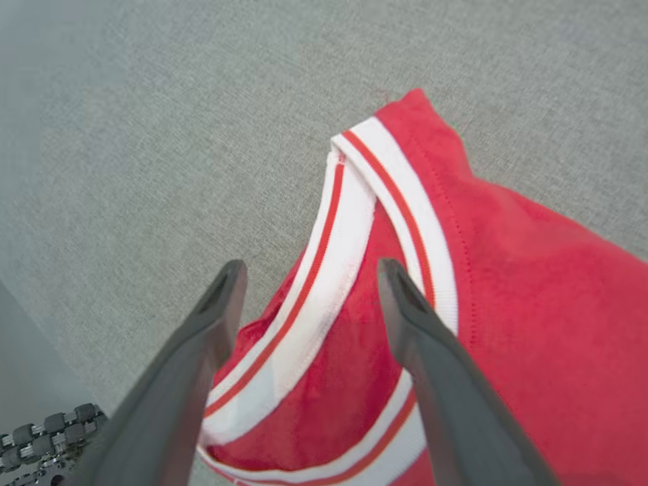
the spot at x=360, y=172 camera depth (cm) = 13.8
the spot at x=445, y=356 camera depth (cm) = 7.4
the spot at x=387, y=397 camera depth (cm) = 12.2
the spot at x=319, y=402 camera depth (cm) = 12.8
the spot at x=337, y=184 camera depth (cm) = 14.1
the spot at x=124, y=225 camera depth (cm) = 19.1
